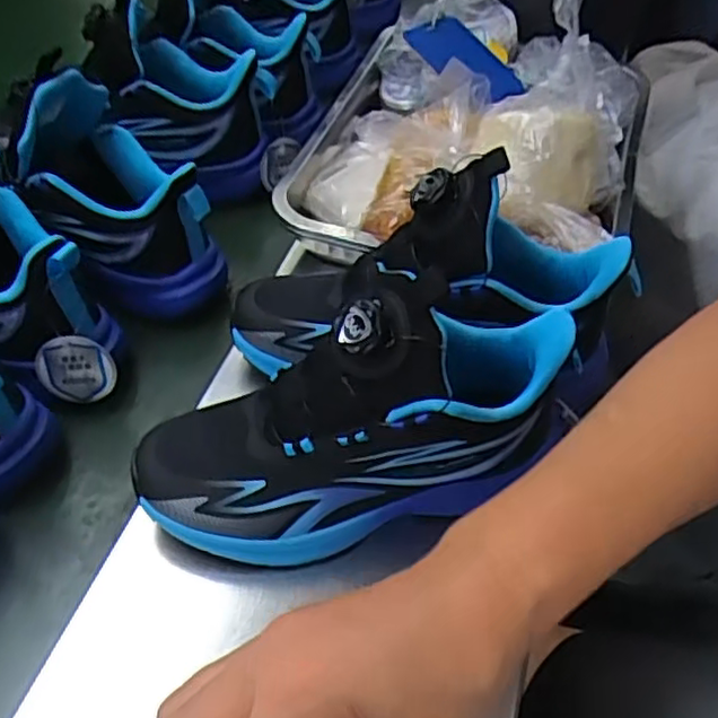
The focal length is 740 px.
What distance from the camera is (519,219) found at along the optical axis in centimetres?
53.0

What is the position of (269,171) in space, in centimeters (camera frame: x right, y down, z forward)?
(-7.7, -16.0, 65.3)

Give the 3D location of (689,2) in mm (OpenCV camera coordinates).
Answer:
(461, -495, 1067)

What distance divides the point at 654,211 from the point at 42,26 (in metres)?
0.760

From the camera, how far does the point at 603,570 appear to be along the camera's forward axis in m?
0.248

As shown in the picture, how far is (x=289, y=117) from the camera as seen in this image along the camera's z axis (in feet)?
2.220

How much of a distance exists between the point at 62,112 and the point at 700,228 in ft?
2.203

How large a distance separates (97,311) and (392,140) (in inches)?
9.93

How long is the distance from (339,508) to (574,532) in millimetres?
172

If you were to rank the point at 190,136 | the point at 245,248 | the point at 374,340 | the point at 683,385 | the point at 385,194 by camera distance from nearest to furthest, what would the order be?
1. the point at 683,385
2. the point at 374,340
3. the point at 385,194
4. the point at 190,136
5. the point at 245,248

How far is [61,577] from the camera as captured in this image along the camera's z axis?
16.42 inches

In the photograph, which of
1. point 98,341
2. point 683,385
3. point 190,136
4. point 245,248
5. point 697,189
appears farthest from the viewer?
point 697,189

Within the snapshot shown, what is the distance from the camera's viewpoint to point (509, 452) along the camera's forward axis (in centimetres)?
39.7

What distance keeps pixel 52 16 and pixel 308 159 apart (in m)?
0.509

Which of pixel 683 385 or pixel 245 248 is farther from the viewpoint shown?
pixel 245 248

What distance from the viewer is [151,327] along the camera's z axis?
0.554m

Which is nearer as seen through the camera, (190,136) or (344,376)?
(344,376)

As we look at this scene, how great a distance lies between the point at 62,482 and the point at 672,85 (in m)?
0.831

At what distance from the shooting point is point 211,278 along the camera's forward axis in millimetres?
550

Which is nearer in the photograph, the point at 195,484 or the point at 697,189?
the point at 195,484

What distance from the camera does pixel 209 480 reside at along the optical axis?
0.387 metres

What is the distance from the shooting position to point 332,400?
14.81 inches

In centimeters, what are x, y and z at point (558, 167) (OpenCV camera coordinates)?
(14.6, -13.9, 55.1)
